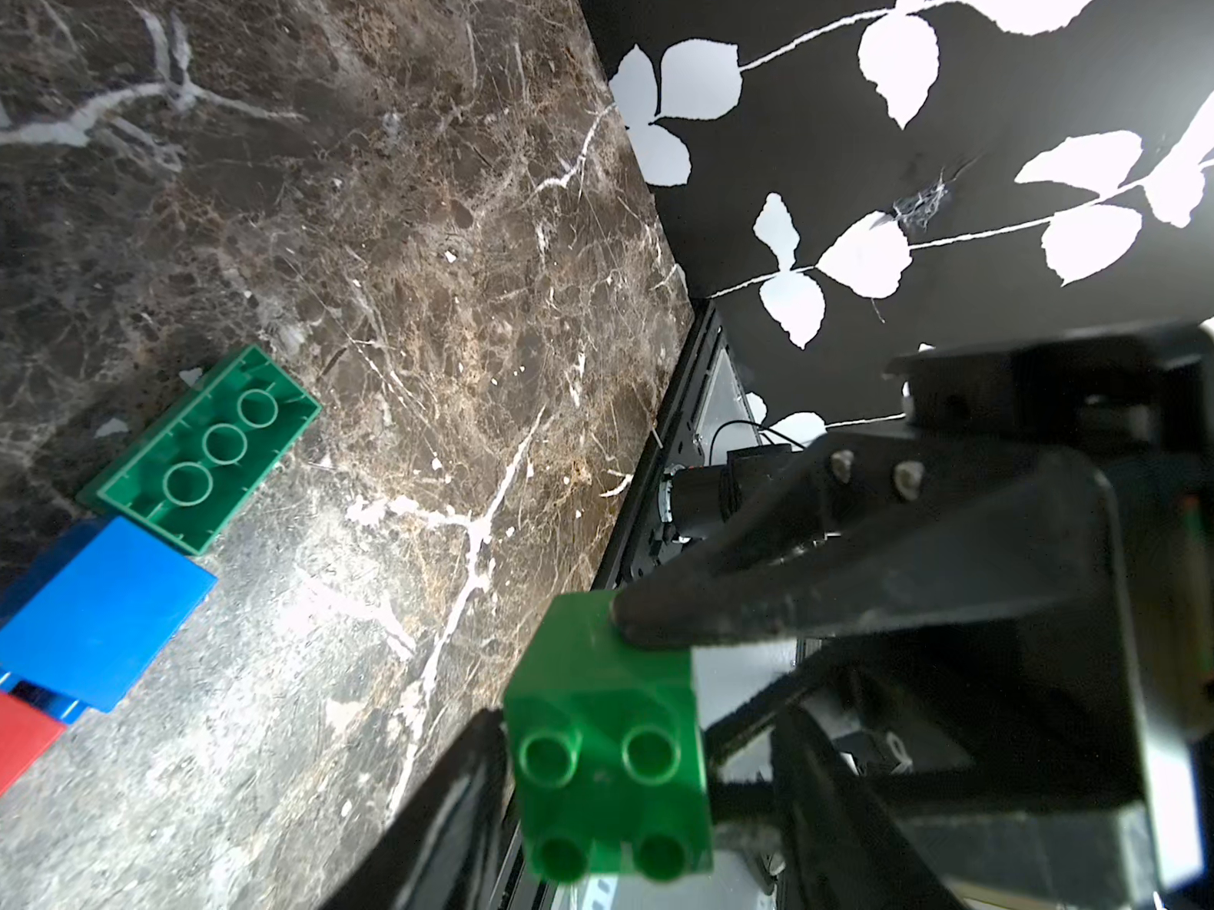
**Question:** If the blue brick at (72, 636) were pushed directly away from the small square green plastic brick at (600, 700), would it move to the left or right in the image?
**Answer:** left

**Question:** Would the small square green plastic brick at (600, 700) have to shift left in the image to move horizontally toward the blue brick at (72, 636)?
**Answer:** yes

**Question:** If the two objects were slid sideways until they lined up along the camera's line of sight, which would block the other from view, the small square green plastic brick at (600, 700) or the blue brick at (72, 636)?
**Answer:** the small square green plastic brick

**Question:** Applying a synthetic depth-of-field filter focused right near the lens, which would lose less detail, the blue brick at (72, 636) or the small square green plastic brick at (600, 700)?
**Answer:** the small square green plastic brick

